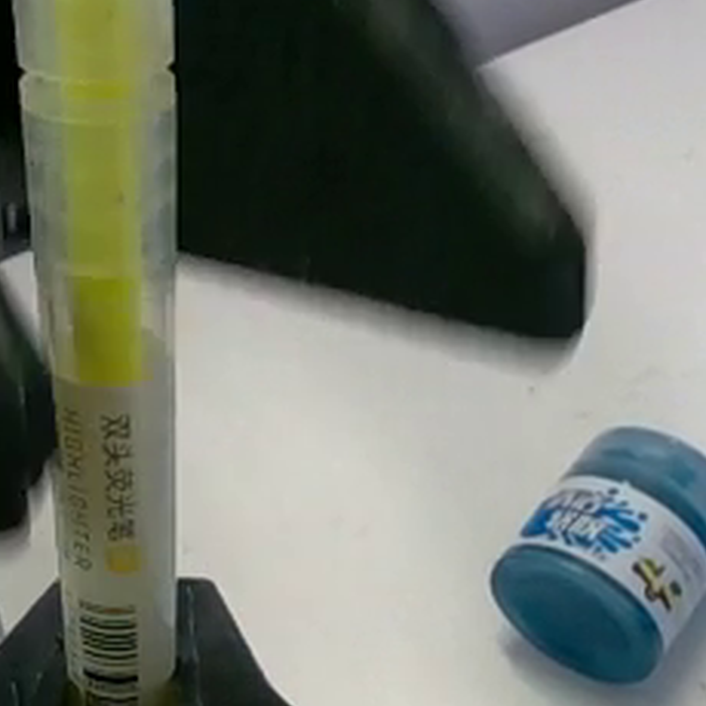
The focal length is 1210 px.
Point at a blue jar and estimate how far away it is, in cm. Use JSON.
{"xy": [627, 544], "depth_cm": 40.2}
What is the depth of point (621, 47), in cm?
71.2
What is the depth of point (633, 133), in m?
0.652
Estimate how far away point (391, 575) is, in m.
0.496
